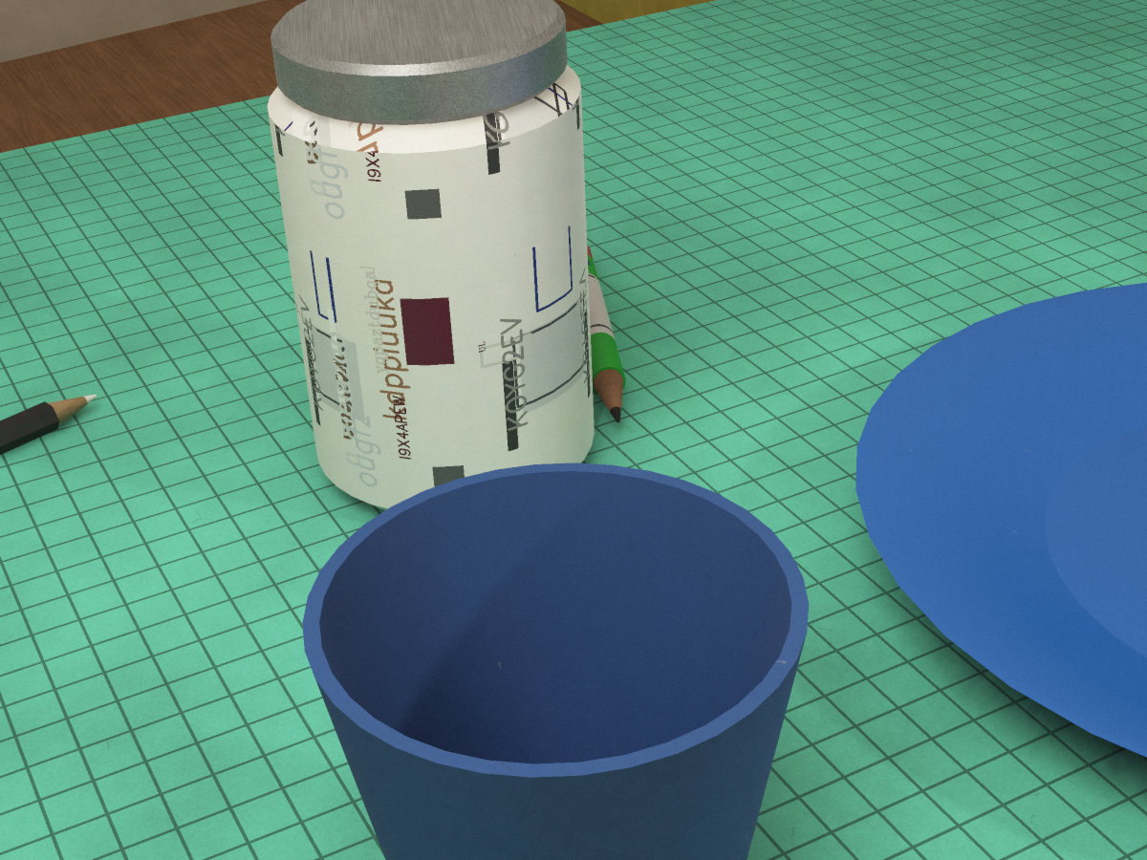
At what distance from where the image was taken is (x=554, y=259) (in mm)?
432

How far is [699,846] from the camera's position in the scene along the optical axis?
286 millimetres

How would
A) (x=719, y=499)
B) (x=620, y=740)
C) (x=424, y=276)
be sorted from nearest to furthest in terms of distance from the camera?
1. (x=719, y=499)
2. (x=620, y=740)
3. (x=424, y=276)

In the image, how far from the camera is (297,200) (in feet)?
1.386

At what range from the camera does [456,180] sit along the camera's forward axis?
405 mm

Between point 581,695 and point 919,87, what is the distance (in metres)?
0.454

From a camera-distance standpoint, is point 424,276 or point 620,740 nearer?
point 620,740

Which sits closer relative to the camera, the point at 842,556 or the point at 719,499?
the point at 719,499

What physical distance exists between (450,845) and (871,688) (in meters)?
0.149

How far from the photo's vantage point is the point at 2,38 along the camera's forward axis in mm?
2967

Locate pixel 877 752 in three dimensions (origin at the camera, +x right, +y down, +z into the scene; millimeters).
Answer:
(69, 73, 378)

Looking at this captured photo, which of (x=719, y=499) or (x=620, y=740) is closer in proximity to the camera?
(x=719, y=499)

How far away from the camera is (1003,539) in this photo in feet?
1.416

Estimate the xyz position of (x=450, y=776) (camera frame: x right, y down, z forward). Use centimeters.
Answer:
(-1.9, 5.5, 26.5)

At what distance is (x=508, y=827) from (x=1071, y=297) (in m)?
0.310

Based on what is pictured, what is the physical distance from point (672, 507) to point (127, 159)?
43.8cm

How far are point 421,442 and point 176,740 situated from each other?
10.1cm

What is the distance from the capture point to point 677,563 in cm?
33.3

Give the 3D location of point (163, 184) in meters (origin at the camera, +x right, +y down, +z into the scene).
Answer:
(-0.164, -0.098, 0.671)

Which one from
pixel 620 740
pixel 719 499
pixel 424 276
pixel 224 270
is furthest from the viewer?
pixel 224 270

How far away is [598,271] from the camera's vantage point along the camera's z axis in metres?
0.589

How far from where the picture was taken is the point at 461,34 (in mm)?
410

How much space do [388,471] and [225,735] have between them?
90 millimetres
